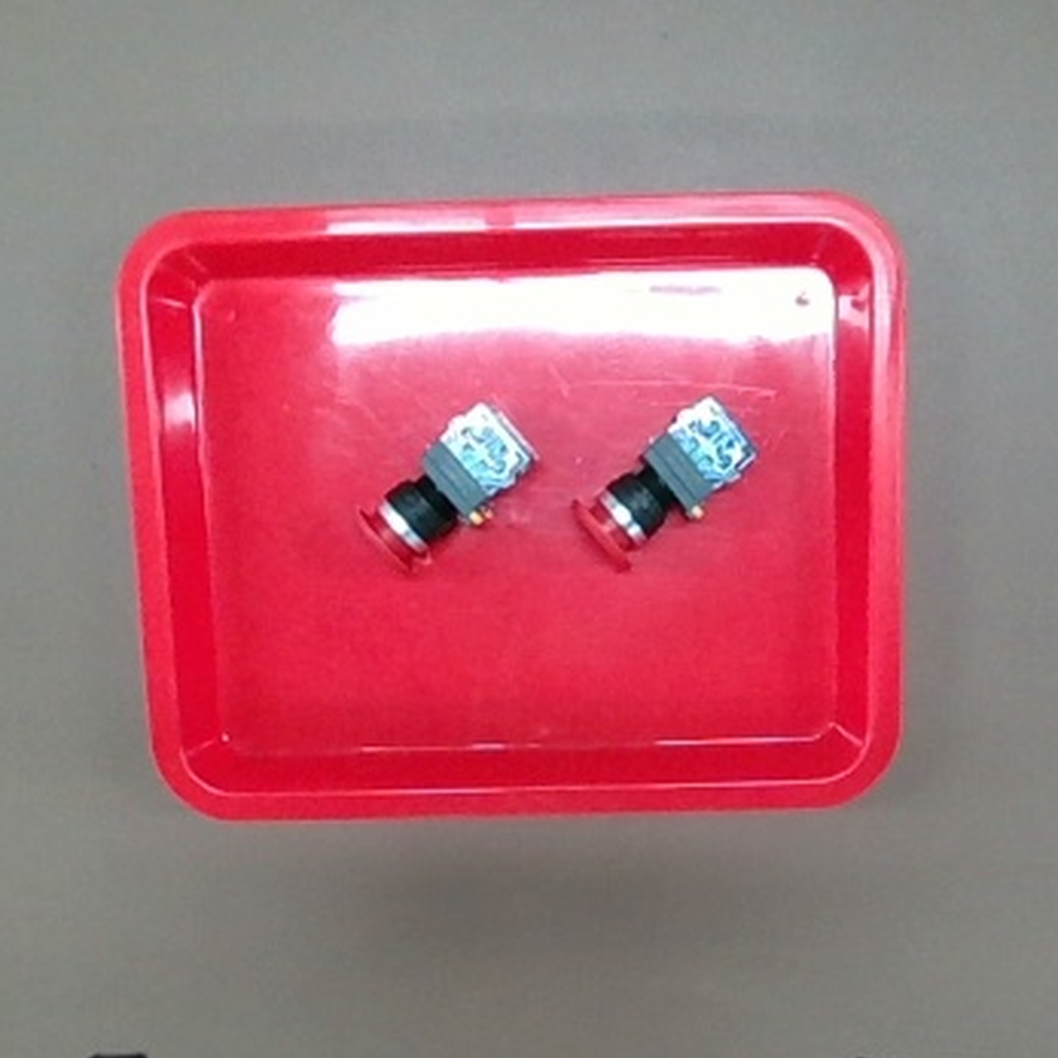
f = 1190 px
> How wide does the red tray at pixel (303,343) measure?
A) 33.0 centimeters B) 20.6 centimeters
A
